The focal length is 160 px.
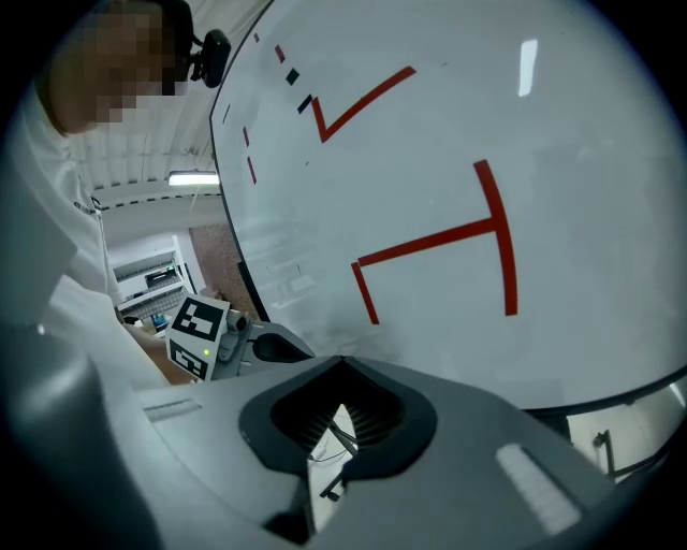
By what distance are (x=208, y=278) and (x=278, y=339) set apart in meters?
6.22

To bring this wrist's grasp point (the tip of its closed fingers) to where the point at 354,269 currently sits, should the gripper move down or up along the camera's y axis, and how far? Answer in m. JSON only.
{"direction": "up", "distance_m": 0.060}

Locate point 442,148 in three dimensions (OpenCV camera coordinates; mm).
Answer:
(74, -95, 93)

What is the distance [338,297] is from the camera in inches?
8.66

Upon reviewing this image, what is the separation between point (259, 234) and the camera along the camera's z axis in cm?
30.8

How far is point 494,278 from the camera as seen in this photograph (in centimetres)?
10.1

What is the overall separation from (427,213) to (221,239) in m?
5.34

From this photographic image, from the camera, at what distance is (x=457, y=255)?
115 mm

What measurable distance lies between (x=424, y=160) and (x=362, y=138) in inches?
2.52

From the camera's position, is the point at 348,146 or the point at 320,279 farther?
the point at 320,279

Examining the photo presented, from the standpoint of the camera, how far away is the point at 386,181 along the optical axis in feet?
0.42

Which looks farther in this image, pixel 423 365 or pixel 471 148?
pixel 423 365

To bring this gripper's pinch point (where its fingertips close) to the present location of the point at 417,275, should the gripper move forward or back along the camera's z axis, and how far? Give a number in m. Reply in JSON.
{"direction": "forward", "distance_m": 0.037}

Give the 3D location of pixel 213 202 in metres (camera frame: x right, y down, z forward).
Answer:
(-2.521, -1.384, 2.451)

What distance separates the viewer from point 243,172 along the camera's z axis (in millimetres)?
279

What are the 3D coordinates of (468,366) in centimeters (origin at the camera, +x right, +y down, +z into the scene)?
(13.1, 9.7, 13.3)

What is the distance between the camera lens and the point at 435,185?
10.8 centimetres

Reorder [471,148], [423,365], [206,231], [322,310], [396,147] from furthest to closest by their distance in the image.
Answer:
1. [206,231]
2. [322,310]
3. [423,365]
4. [396,147]
5. [471,148]

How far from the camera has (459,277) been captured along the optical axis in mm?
119

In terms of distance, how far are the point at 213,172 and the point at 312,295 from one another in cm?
226.1

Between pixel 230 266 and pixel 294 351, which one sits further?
pixel 230 266

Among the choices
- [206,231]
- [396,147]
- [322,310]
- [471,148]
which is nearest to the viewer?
[471,148]

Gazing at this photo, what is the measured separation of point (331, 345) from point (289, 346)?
0.274 feet

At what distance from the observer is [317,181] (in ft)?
0.57

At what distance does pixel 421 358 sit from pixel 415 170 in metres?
0.19

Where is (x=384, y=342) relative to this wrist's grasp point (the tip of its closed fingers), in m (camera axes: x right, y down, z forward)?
(0.058, 0.033, 0.089)

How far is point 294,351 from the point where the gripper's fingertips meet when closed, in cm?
14.1
